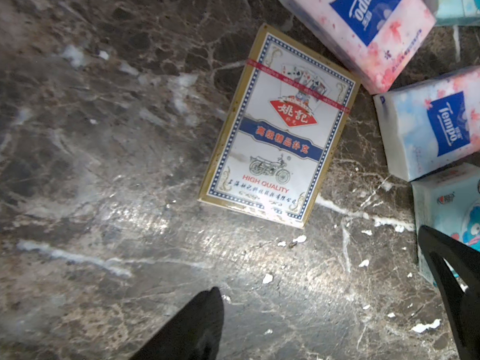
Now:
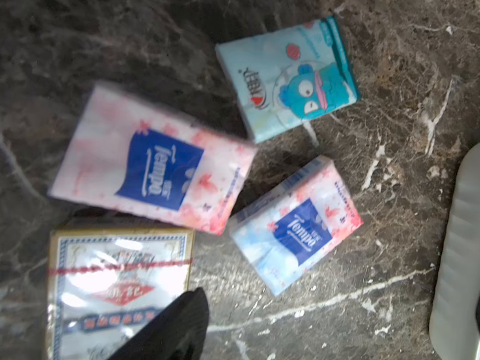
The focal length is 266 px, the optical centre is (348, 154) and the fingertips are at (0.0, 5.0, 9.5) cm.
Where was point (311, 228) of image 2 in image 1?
[456, 123]
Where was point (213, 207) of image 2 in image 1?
[392, 58]
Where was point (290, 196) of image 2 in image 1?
[448, 82]
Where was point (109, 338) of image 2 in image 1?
[269, 155]
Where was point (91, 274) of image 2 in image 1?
[278, 82]
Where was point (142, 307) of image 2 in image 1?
[302, 137]
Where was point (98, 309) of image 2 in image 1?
[271, 120]
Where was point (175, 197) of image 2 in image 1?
[370, 31]
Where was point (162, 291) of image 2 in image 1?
[321, 129]
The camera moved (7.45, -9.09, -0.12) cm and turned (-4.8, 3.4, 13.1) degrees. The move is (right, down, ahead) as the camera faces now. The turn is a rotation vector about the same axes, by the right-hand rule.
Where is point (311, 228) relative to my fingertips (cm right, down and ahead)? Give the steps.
In image 1: (456, 123)
Lens distortion: small
With the camera's turn undone = (456, 123) rotated by (4.8, -3.4, -13.1) degrees = (428, 79)
Parallax in y = 79 − 228 = -149 px
Pixels from centre = 79 − 154 = -75 px
Depth = (focal length × move down − pixels from centre × move ahead) / parallax = (266 × (-9.09) − (-75) × (-0.12)) / (-149) = (-2417.94 − 9) / (-149) = -2426.94 / (-149) = 16.3 cm
Right of the camera ≈ -2.2 cm
Down from the camera ≈ 4.2 cm
From the fingertips = (right, down, depth) − fingertips = (-2.2, 4.2, 16.3) − (0.0, 5.0, 9.5) = (-2.2, -0.8, 6.8) cm
Would closing now pinch that exact spot? no
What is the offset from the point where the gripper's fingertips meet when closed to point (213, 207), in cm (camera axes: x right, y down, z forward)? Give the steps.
In image 1: (392, 58)
Lens distortion: small
With the camera's turn undone = (392, 58) rotated by (4.8, -3.4, -13.1) degrees = (351, 27)
Parallax in y = 27 − 207 = -180 px
Pixels from centre = 27 − 154 = -127 px
Depth = (focal length × move down − pixels from centre × move ahead) / parallax = (266 × (-9.09) − (-127) × (-0.12)) / (-180) = (-2417.94 − 15.24) / (-180) = -2433.18 / (-180) = 13.5 cm
Right of the camera ≈ -6.8 cm
Down from the camera ≈ 2.5 cm
From the fingertips = (right, down, depth) − fingertips = (-6.8, 2.5, 13.5) − (0.0, 5.0, 9.5) = (-6.8, -2.5, 4.0) cm
Would closing now pinch that exact spot? no
